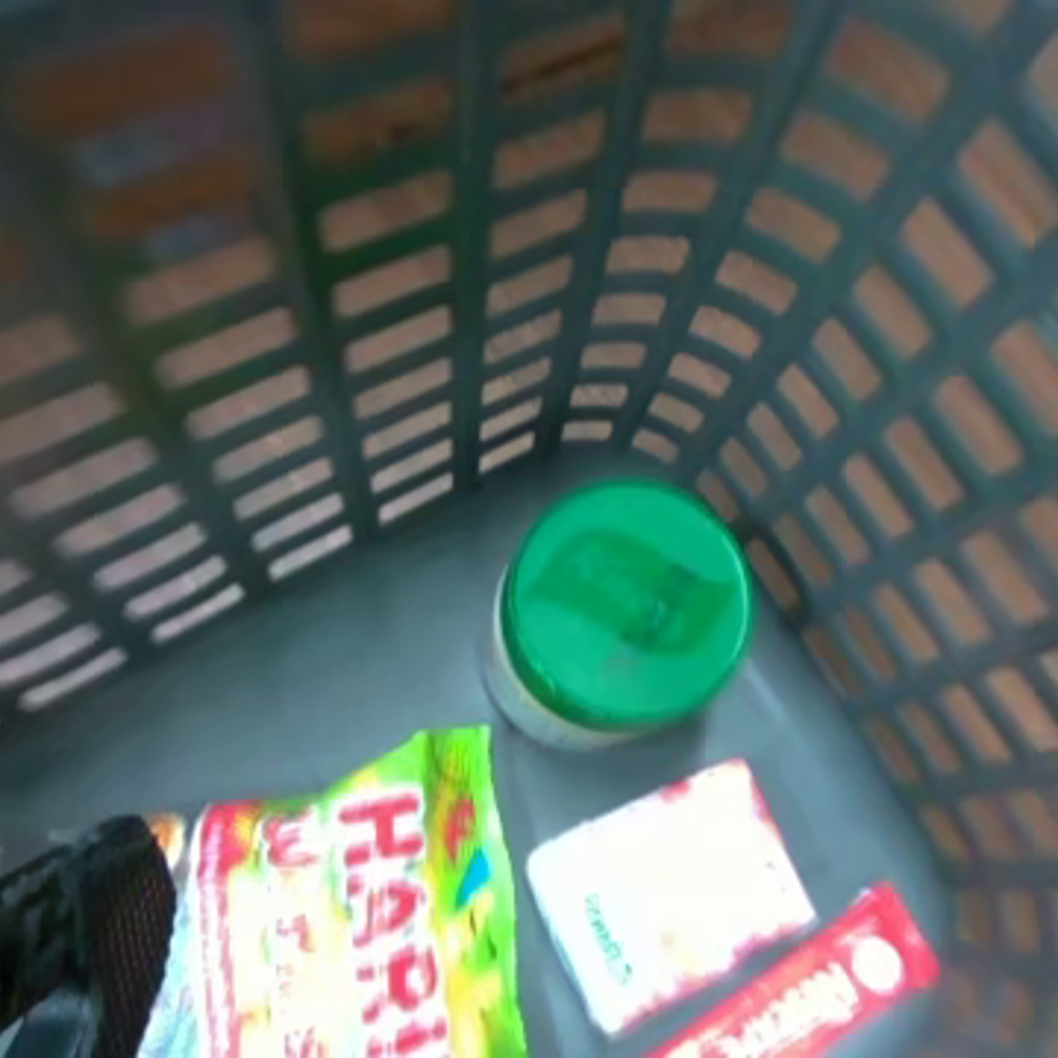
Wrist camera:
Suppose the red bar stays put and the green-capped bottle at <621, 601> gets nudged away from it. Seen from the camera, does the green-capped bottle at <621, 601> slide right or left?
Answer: left
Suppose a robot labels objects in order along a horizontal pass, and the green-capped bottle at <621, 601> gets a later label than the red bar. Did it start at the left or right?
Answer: right
